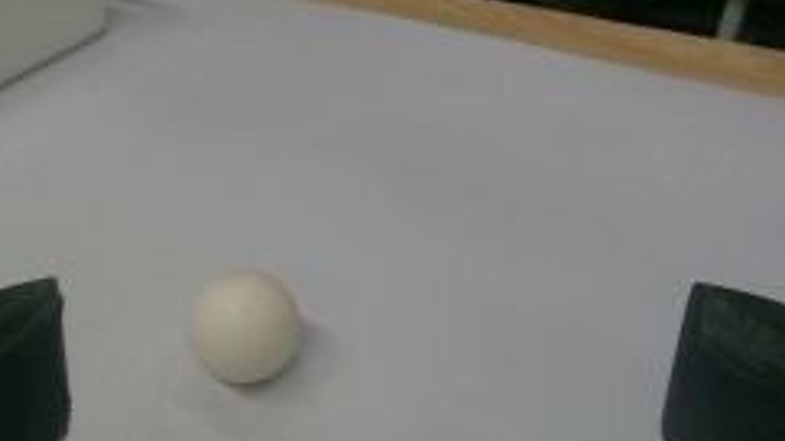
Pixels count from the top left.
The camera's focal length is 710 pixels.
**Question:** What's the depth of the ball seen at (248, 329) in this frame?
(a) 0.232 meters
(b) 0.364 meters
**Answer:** a

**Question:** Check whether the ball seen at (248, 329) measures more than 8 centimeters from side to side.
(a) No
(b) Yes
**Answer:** a

